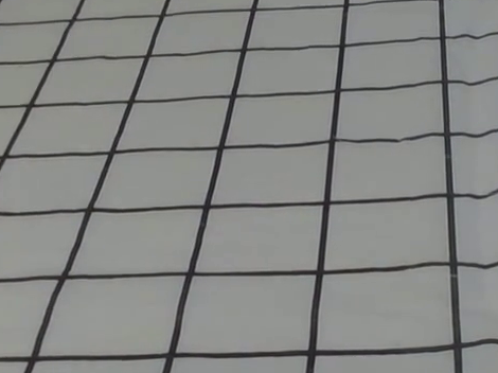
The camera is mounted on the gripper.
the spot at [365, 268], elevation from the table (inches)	0.0
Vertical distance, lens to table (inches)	9.2
